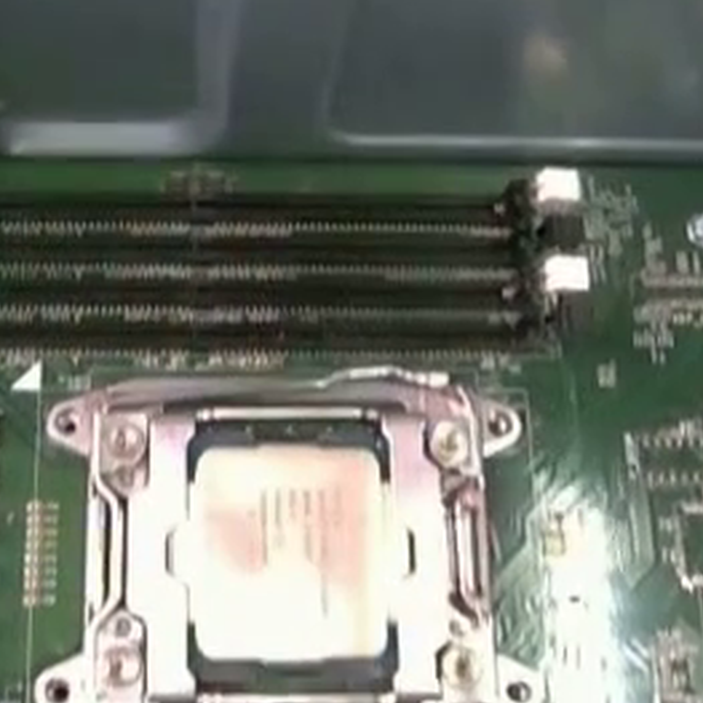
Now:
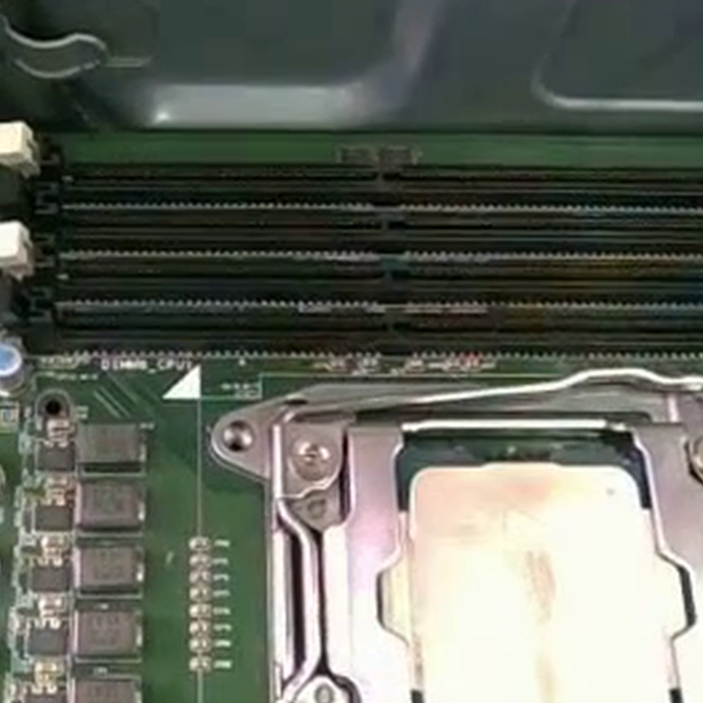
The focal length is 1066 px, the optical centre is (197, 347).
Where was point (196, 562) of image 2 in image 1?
[31, 521]
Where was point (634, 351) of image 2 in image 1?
[397, 350]
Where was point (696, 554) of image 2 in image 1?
[422, 518]
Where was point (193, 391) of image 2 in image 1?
[35, 383]
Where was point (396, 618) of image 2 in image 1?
[181, 567]
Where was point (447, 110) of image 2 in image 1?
[256, 144]
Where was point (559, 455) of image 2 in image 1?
[324, 437]
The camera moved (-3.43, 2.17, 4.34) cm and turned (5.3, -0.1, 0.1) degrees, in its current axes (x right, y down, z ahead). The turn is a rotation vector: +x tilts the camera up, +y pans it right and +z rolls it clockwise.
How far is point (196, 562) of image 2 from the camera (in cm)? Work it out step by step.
Same point in image 1: (31, 521)
Lens distortion: small
Corrected for the turn = (31, 521) rotated by (-5.3, 0.1, -0.1) degrees = (30, 624)
Shift in x = 30 - 196 = -166 px
Pixels from centre = 30 - 197 = -167 px
Depth = (focal length · move right - pixels from centre · move ahead) / shift = (1066 · (-3.43) - (-167) · 4.34) / (-166) = (-3656.38 - (-724.78)) / (-166) = -2931.6 / (-166) = 17.7 cm
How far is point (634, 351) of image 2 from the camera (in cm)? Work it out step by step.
Same point in image 1: (397, 350)
Lens distortion: small
Corrected for the turn = (397, 350) rotated by (-5.3, 0.1, -0.1) degrees = (400, 449)
Shift in x = 400 - 634 = -234 px
Pixels from centre = 400 - 197 = 203 px
Depth = (focal length · move right - pixels from centre · move ahead) / shift = (1066 · (-3.43) - 203 · 4.34) / (-234) = (-3656.38 - 881.02) / (-234) = -4537.4 / (-234) = 19.4 cm
